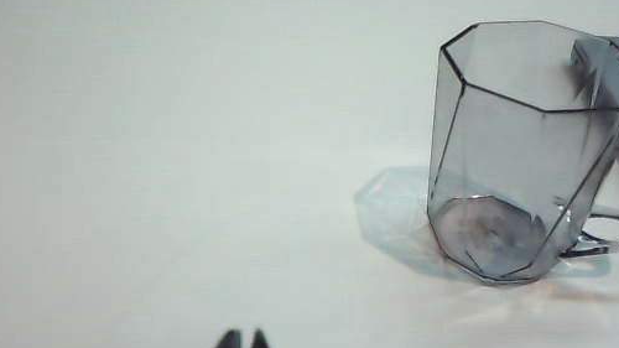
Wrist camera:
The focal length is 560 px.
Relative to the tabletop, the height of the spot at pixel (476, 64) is 92 millimeters.
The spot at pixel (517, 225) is 35 millimeters above the tabletop.
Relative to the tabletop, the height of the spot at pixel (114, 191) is 0 millimeters.
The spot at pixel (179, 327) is 0 millimeters above the tabletop.
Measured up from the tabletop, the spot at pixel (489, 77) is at 84 millimeters.
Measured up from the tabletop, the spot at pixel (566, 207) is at 50 millimeters.
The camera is 218 millimeters above the tabletop.
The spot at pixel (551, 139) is 88 millimeters above the tabletop.
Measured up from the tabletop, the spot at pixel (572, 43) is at 100 millimeters.
